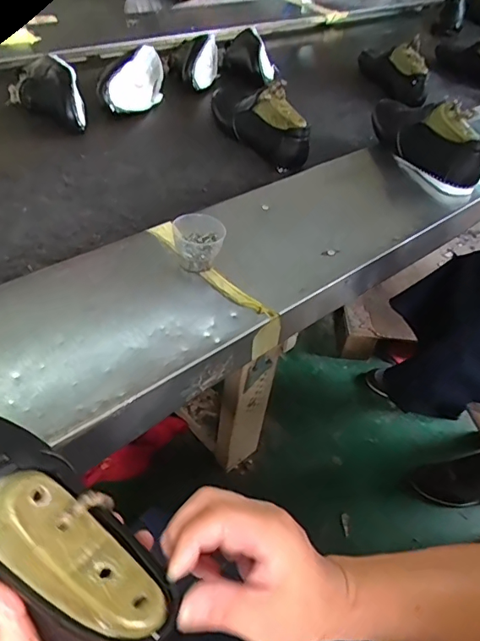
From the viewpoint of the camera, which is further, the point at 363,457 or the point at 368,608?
the point at 363,457

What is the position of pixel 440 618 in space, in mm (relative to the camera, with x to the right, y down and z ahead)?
(133, 198, 323)

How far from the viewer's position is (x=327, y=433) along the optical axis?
4.230 ft

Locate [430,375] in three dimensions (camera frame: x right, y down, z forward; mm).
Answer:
(384, 110, 982)

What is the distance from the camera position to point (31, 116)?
95.6cm

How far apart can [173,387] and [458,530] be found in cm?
94.0

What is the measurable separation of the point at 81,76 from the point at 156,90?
27.0 centimetres

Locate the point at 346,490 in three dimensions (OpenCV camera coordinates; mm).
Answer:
(251, 401, 1152)

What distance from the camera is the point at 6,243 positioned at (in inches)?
26.39

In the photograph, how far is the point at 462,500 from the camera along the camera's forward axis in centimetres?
116.8

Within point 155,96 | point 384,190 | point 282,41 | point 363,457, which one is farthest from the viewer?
point 282,41

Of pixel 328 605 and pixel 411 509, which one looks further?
pixel 411 509

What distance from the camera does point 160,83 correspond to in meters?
1.11

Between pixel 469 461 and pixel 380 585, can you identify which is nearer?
pixel 380 585

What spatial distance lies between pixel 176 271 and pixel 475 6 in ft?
6.12

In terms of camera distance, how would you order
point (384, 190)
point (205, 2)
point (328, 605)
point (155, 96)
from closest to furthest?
point (328, 605)
point (384, 190)
point (155, 96)
point (205, 2)

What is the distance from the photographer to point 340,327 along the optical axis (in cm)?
146.0

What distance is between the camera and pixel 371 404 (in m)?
1.34

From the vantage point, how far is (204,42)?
1.08 m

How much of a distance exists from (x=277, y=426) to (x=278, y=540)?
3.271ft

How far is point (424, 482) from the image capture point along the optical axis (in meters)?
1.19

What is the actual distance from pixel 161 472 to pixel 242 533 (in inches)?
36.27

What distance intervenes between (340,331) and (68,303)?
105.7 cm
